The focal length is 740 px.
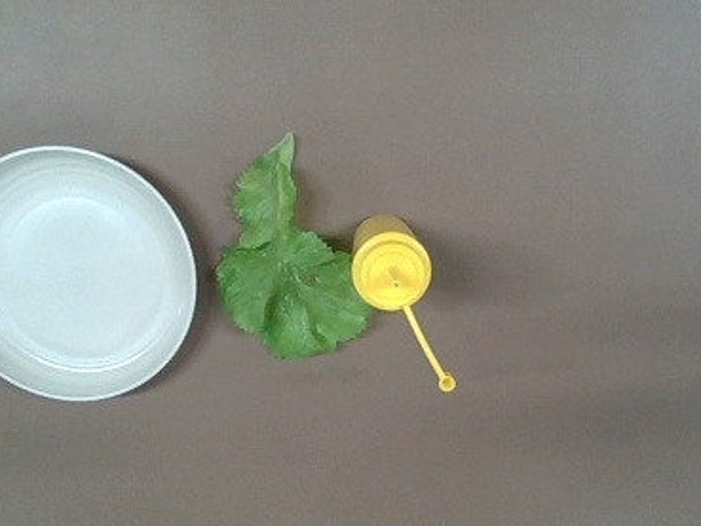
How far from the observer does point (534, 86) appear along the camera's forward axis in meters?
0.558

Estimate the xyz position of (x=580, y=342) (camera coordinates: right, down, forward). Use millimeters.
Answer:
(186, 65, 589)

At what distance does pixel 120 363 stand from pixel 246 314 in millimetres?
113

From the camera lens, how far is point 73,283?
0.584 metres

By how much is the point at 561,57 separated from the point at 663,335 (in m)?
0.233

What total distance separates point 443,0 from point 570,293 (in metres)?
0.242

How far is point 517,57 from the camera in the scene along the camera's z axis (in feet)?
1.821

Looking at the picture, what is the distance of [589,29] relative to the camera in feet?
1.807

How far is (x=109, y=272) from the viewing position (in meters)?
0.582

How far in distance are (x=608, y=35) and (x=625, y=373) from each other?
0.863ft

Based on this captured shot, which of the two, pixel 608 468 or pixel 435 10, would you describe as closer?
pixel 435 10

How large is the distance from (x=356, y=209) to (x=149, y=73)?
18.5 cm

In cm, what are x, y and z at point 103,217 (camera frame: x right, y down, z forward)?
(-19.1, -3.4, 57.5)

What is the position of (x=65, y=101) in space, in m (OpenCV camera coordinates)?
(-0.215, -0.121, 0.567)

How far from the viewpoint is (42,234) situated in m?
0.578

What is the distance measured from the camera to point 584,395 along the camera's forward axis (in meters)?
0.596

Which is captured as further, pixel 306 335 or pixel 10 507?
pixel 10 507

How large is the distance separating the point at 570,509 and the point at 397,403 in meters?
0.178

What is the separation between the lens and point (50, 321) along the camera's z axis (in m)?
0.588

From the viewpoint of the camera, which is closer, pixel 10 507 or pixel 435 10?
pixel 435 10

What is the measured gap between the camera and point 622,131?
0.562 meters
